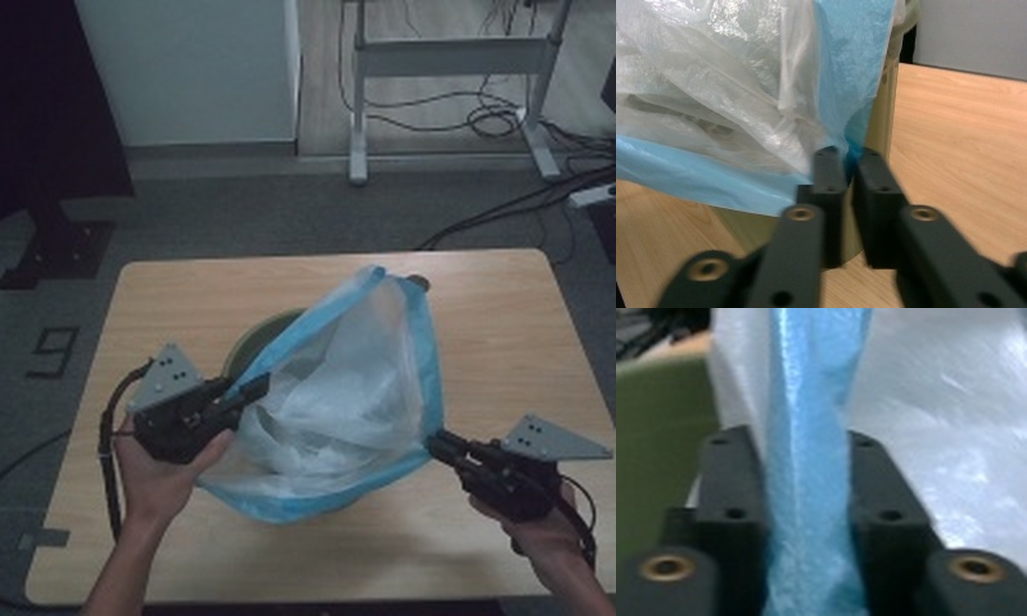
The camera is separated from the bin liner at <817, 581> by 84 mm.
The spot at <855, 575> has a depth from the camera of 85 mm.
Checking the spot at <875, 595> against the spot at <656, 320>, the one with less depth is the spot at <875, 595>.
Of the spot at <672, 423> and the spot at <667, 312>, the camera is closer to the spot at <672, 423>.
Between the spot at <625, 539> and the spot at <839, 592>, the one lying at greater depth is the spot at <625, 539>.
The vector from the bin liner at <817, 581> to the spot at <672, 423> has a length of 195 mm.
